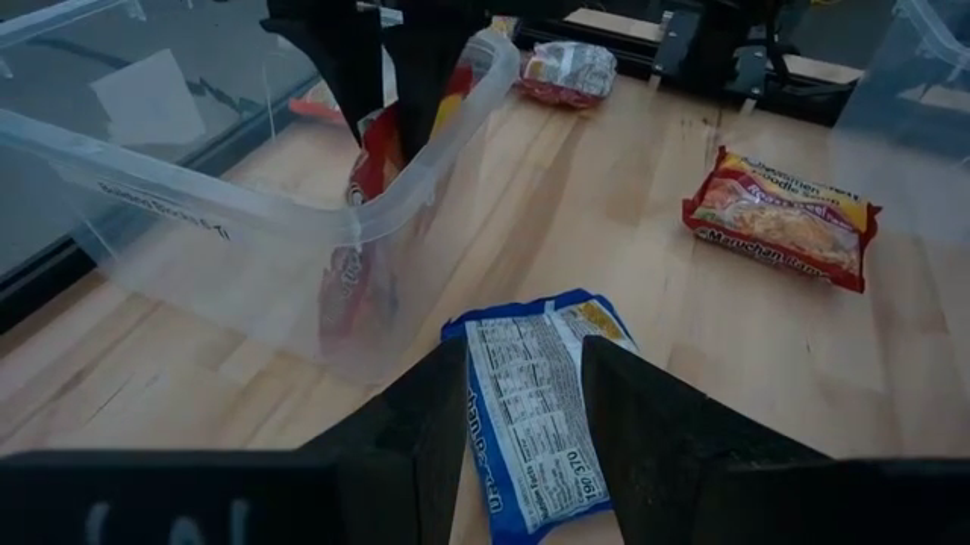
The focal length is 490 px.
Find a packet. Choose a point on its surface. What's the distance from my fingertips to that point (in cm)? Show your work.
Where the fingertips would meet: pixel (533, 362), depth ≈ 11.0 cm
Packet: pixel (543, 486), depth ≈ 24.1 cm
Forward = object depth - fingertip depth = 24.1 - 11.0 = 13.1 cm
Right of the fingertips ≈ 1.7 cm
Down from the fingertips ≈ 8.4 cm
Straight-line distance = √(forward² + right² + down²) = √(13.1² + 1.7² + 8.4²) = 15.7 cm
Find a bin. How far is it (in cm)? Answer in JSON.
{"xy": [149, 88], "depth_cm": 32.6}
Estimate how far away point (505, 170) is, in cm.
44.6
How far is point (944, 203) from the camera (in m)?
0.400
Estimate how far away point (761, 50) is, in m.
0.582
